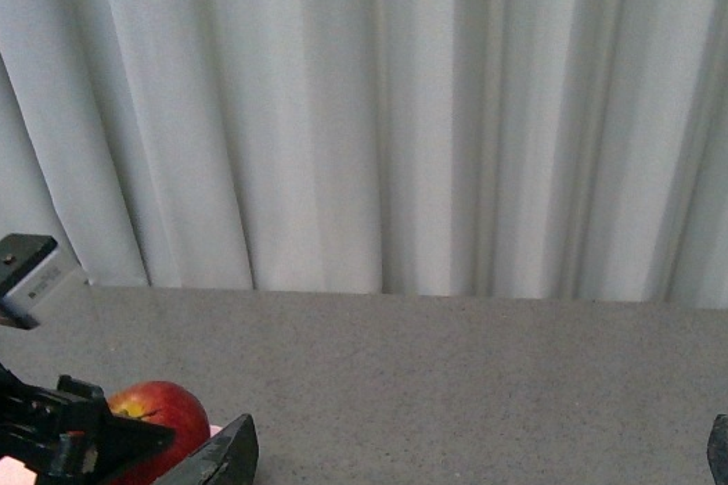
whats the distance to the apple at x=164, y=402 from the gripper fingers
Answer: 0.328 metres.
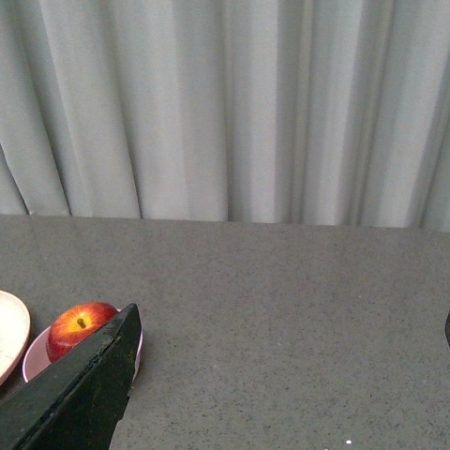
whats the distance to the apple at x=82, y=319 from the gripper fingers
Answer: 0.331 metres.
